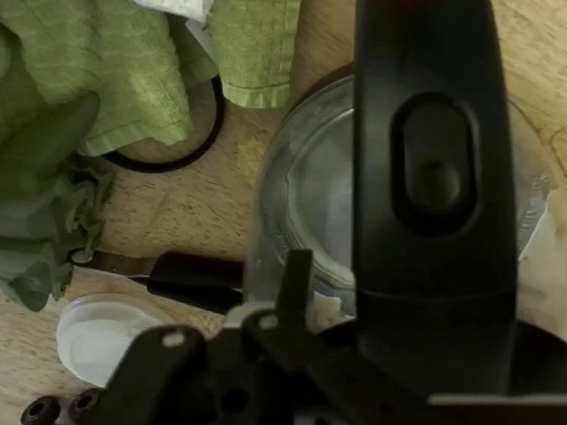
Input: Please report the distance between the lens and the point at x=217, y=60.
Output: ~262 mm
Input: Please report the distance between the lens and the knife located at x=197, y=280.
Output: ~355 mm
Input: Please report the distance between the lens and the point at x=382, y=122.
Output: ~126 mm
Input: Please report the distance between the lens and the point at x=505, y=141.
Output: ~123 mm
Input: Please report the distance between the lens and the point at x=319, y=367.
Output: ~95 mm
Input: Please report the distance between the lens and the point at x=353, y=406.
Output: ~85 mm
